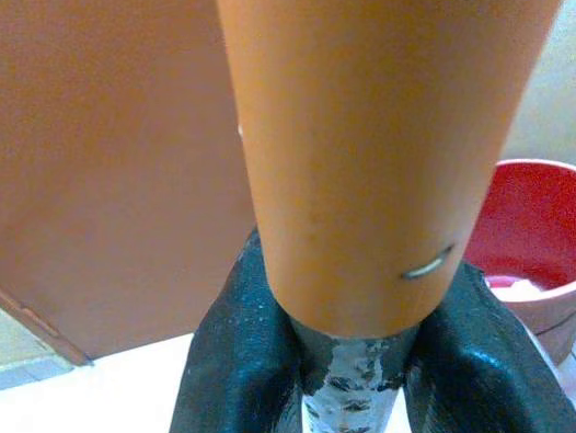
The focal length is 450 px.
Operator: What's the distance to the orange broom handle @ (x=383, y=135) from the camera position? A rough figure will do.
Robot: ~5cm
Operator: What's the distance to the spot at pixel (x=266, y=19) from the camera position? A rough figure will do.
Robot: ~4cm
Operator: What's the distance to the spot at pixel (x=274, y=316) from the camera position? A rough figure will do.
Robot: ~6cm
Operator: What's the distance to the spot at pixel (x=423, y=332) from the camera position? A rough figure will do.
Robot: ~7cm
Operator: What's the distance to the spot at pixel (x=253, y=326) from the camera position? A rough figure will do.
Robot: ~6cm
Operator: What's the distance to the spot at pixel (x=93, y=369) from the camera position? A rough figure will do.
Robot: ~99cm
